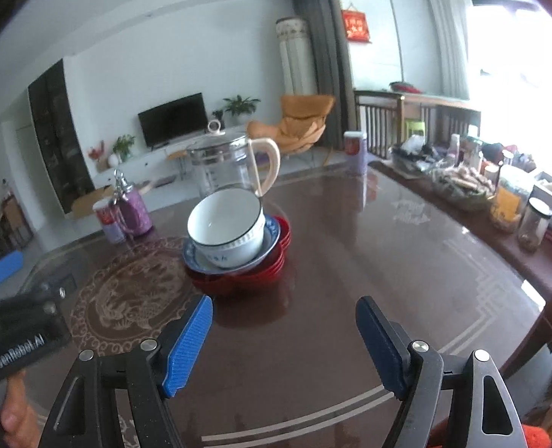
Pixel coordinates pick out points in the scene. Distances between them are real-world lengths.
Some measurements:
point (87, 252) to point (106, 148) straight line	2.807 m
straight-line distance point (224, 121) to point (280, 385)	2.986 m
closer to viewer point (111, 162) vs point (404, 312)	point (404, 312)
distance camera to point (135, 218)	0.518 m
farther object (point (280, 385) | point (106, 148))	point (106, 148)
